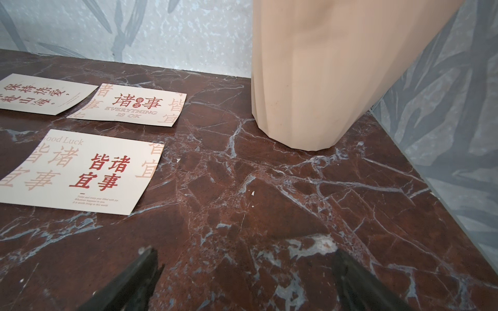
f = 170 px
how far is the card at (82, 172) away from the gripper tips
Use centimetres. No need to be exact. Answer in JSON. Answer: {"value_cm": 22}
